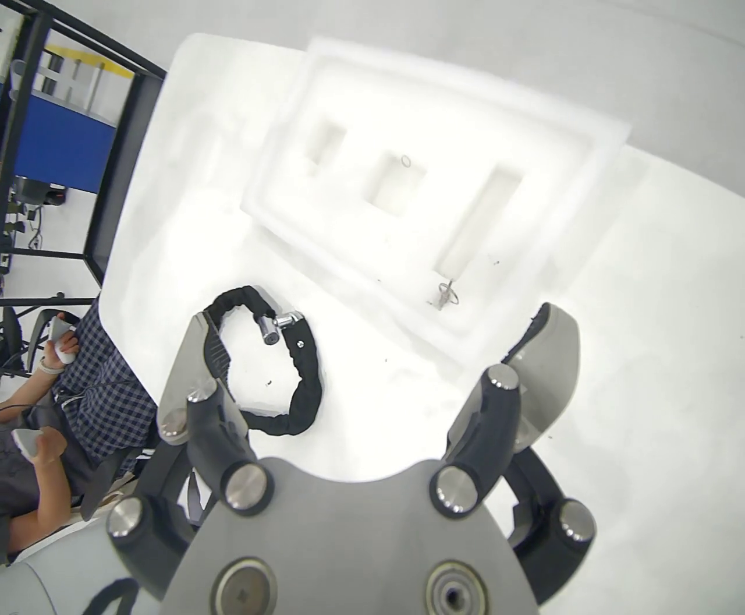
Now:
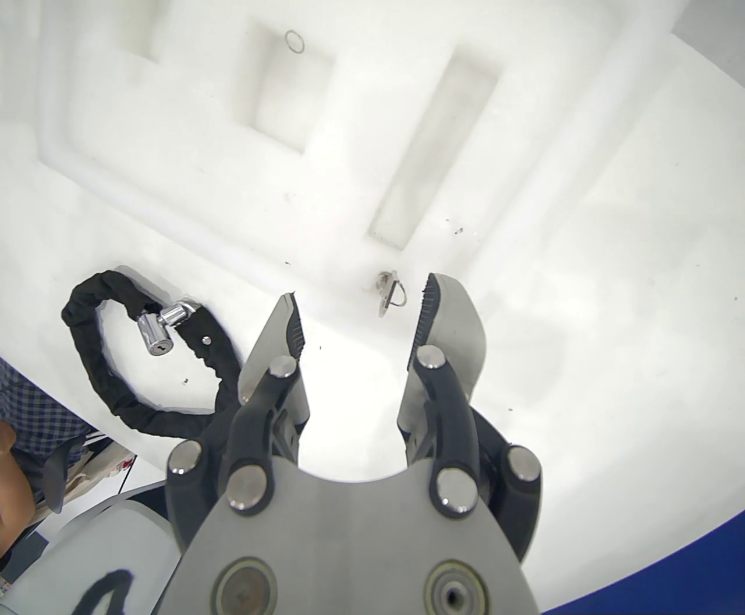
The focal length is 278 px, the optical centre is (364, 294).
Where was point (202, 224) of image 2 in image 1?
[328, 255]
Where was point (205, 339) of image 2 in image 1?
[299, 343]
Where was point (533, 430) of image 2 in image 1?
[569, 464]
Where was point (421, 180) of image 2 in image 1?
[470, 234]
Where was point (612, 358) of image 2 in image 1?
[635, 389]
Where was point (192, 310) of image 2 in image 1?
[296, 319]
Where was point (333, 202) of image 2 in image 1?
[414, 245]
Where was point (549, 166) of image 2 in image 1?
[551, 226]
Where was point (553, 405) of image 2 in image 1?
[586, 436]
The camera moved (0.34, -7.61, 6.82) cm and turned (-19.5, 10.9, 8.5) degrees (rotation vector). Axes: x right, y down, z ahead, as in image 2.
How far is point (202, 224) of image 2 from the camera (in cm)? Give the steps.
Match in image 1: (328, 255)
Lens distortion: small
With the camera's turn undone = (328, 255) rotated by (19.5, -10.9, -8.5) degrees = (250, 156)
Disparity in y = 156 − 224 = -68 px
Pixels from centre = 156 − 294 = -138 px
Depth = (focal length × move down − pixels from centre × move ahead) ÷ disparity = (278 × (-7.61) − (-138) × 6.82) ÷ (-68) = (-2115.58 − (-941.16)) ÷ (-68) = -1174.42 ÷ (-68) = 17.3 cm
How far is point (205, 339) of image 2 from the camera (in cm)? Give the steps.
Match in image 1: (299, 343)
Lens distortion: small
With the camera's turn undone = (299, 343) rotated by (19.5, -10.9, -8.5) degrees = (242, 261)
Disparity in y = 261 − 339 = -78 px
Pixels from centre = 261 − 294 = -33 px
Depth = (focal length × move down − pixels from centre × move ahead) ÷ disparity = (278 × (-7.61) − (-33) × 6.82) ÷ (-78) = (-2115.58 − (-225.06)) ÷ (-78) = -1890.52 ÷ (-78) = 24.2 cm
